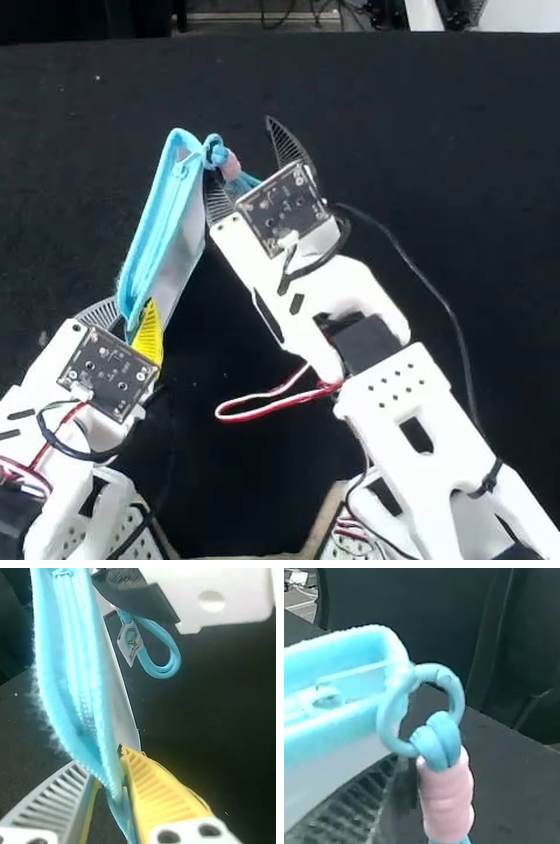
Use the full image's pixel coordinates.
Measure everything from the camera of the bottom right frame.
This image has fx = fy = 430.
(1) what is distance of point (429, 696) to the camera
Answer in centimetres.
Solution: 47.2cm
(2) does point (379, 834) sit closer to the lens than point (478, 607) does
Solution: Yes
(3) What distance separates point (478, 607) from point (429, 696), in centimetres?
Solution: 21.0cm
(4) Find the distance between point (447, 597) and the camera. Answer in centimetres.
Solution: 63.1cm
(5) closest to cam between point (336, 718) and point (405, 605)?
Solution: Point (336, 718)
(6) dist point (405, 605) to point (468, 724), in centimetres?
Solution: 30.2cm
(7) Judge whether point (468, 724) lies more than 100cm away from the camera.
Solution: No
